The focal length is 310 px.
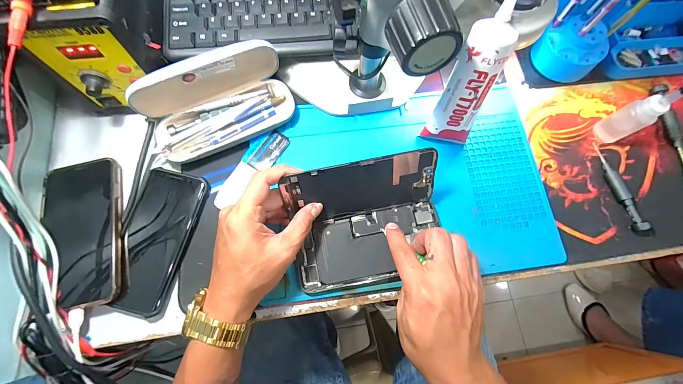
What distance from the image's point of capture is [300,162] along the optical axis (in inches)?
14.69

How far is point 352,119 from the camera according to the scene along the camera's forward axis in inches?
15.04

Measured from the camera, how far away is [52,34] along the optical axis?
0.272m

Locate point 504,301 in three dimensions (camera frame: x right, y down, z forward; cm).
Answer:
(54.4, 36.6, 102.1)

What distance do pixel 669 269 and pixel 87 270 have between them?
5.221 feet

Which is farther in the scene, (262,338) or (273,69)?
(262,338)

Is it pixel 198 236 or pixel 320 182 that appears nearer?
pixel 320 182

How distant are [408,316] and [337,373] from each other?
0.310m

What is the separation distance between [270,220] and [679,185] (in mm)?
485

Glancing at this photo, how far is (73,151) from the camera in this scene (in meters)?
0.362

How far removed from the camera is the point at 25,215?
251 mm

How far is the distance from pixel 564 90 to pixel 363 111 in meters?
0.271

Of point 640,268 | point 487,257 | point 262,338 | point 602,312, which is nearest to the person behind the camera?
point 487,257

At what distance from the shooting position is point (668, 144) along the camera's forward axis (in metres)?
0.380

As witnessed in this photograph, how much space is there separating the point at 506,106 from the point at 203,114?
1.232ft

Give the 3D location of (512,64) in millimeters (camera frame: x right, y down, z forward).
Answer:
(228, -171, 410)

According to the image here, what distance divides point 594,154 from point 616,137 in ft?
0.117

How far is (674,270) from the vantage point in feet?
3.418

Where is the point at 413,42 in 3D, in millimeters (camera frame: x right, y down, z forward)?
(52, -108, 222)

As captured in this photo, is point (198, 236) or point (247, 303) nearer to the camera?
point (247, 303)

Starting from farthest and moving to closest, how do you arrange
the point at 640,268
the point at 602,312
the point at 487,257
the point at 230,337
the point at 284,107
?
the point at 640,268
the point at 602,312
the point at 284,107
the point at 487,257
the point at 230,337

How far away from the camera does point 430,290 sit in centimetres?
26.0

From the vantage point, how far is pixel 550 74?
393 mm
